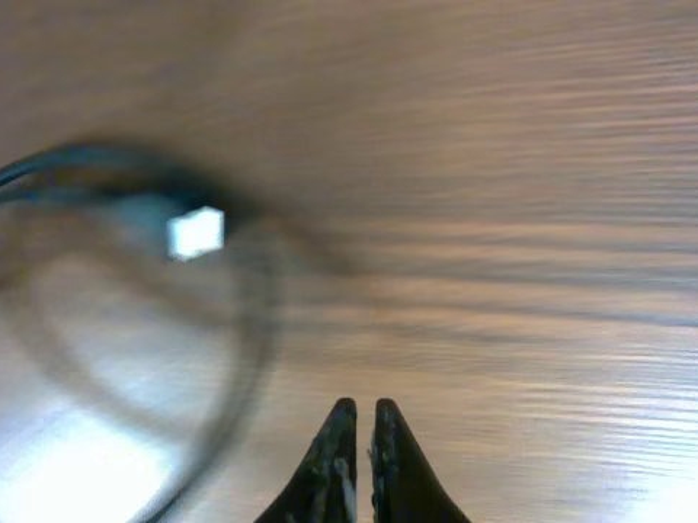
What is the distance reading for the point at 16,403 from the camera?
0.200 m

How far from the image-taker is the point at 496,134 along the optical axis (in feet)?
0.468

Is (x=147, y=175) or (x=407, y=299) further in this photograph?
(x=147, y=175)

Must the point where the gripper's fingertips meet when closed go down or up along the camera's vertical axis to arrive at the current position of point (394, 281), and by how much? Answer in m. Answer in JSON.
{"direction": "up", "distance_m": 0.028}

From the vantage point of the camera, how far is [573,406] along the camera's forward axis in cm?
14.0

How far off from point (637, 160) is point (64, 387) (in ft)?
0.726

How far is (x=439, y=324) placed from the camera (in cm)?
15.0

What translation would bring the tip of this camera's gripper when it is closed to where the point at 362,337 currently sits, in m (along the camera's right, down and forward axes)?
(0.002, -0.009, 0.063)

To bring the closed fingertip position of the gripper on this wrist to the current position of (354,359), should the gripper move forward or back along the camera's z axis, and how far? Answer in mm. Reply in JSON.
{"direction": "forward", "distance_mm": 64}

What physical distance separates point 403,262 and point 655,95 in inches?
3.43

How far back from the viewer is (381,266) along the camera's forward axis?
0.507ft

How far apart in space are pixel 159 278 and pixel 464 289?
0.365ft

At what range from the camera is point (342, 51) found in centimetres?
15.5

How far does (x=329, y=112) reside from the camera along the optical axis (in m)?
0.157

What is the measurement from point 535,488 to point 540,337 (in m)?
0.048

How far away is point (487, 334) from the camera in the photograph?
0.146m

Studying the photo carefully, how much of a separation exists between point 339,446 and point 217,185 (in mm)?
120

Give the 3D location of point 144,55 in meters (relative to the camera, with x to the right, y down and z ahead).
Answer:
(-0.075, -0.076, 0.175)

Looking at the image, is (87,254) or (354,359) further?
(87,254)

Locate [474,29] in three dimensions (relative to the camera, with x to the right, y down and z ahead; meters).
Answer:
(0.039, -0.071, 0.143)

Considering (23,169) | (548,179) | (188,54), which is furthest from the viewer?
(23,169)

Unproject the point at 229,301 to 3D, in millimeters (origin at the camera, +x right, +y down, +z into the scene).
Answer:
(-43, 14, 170)

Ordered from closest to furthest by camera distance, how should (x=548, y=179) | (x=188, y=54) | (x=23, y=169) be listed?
(x=548, y=179) → (x=188, y=54) → (x=23, y=169)

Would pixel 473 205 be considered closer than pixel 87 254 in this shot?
Yes

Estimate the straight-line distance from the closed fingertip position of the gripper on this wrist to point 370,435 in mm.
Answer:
68

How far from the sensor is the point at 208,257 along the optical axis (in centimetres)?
17.2
